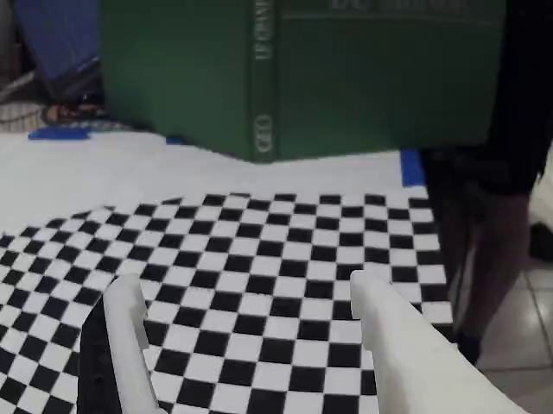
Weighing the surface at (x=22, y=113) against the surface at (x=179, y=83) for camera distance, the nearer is the surface at (x=179, y=83).
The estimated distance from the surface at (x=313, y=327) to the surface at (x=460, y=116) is thirty-three centimetres.
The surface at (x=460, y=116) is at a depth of fifty-one centimetres.
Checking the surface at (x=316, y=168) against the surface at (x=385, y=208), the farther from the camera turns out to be the surface at (x=316, y=168).
